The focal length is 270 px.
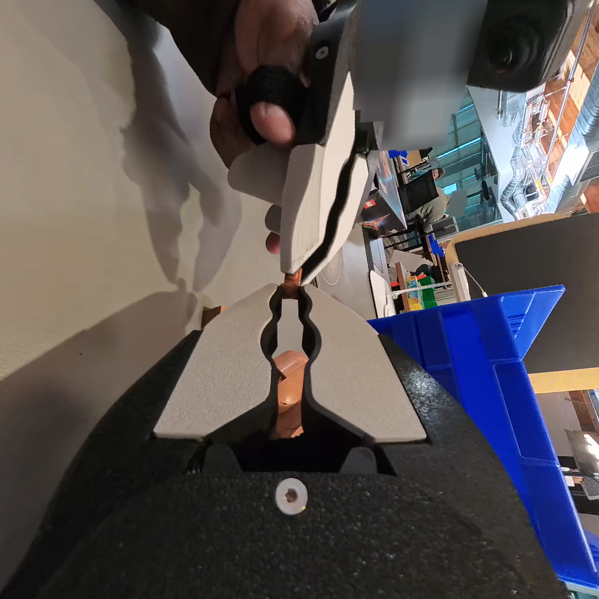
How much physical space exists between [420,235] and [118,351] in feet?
14.216

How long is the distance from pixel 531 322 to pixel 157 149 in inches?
15.70

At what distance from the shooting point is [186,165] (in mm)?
203

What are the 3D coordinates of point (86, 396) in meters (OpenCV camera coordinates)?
(-0.094, 0.043, 0.117)

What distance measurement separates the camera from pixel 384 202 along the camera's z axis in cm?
51.7

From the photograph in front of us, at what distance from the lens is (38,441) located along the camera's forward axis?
10.0 cm

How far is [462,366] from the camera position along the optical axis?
0.856 feet

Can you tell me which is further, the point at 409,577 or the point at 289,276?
the point at 289,276

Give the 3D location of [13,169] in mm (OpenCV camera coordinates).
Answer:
(-122, -55, 114)

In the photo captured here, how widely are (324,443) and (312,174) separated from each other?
103mm

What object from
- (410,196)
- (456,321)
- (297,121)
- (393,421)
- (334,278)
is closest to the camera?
(393,421)

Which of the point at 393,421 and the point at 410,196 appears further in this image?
the point at 410,196

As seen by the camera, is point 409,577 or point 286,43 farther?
point 286,43

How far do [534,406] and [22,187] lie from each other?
344 millimetres

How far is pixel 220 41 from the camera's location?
0.171 metres

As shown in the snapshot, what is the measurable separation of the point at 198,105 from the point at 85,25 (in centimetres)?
8.1

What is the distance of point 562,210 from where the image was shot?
4676 millimetres

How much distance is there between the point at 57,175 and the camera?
12.8 centimetres

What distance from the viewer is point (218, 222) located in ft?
0.713

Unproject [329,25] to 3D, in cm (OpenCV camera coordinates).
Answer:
(1.2, -11.4, 11.8)

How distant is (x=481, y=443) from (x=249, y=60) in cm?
21.3

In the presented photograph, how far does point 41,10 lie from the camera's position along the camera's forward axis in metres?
0.141

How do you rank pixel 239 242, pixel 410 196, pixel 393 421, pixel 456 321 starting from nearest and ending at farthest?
pixel 393 421 < pixel 239 242 < pixel 456 321 < pixel 410 196
